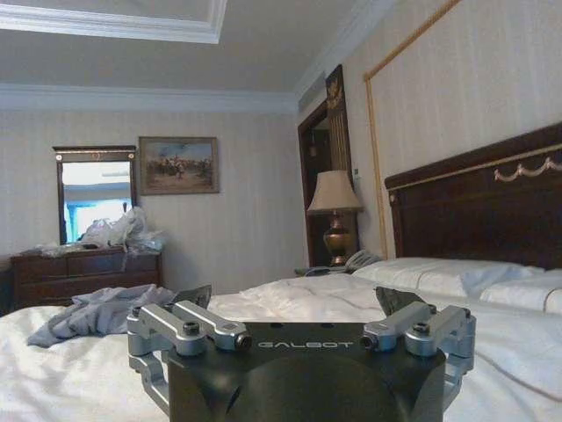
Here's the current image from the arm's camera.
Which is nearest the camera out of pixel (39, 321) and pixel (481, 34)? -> pixel (39, 321)
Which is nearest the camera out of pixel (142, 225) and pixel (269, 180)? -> pixel (142, 225)
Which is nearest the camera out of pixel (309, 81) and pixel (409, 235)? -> pixel (409, 235)
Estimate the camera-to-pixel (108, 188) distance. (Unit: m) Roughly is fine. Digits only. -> 3.4
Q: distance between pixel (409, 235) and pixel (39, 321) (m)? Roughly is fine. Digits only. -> 1.9
